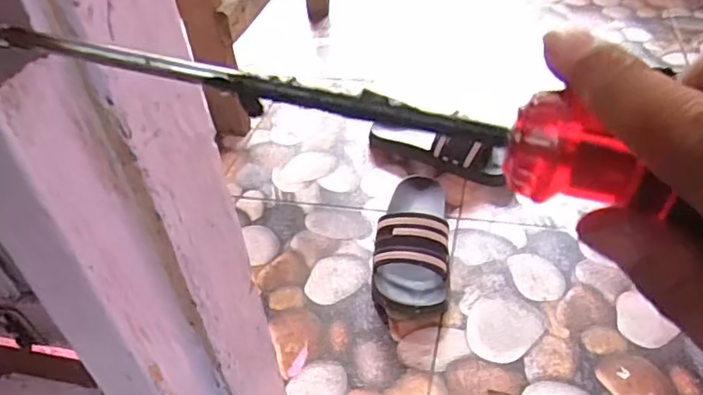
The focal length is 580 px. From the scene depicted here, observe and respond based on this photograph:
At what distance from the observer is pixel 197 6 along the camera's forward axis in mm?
916

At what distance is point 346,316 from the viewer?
72.8 centimetres

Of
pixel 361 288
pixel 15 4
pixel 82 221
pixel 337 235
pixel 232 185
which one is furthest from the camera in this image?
pixel 232 185

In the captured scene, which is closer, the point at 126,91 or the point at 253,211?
the point at 126,91

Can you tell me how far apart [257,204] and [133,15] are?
698mm

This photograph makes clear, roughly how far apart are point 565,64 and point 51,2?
0.518 feet

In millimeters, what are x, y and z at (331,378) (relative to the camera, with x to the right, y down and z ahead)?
(-23, 210, 655)

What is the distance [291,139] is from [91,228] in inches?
33.20

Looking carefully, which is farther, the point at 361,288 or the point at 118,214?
the point at 361,288

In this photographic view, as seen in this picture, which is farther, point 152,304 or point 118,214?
point 152,304

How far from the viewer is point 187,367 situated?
298mm

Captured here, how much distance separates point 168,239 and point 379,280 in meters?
0.52

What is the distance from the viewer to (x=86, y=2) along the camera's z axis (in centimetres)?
19.7

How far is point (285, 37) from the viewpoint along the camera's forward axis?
1.55 meters

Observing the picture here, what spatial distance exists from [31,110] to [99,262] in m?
0.06

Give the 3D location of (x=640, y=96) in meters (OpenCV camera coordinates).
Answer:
(0.064, -0.022, 0.127)

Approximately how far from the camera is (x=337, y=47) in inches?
60.65

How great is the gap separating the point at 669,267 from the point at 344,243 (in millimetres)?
703

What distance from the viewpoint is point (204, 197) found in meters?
0.28

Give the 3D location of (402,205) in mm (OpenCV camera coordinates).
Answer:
(74, 13, 839)

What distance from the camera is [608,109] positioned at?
133mm

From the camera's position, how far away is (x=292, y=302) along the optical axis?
0.75 metres

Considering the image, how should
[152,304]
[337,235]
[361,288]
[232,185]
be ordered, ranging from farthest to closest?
[232,185] > [337,235] > [361,288] > [152,304]
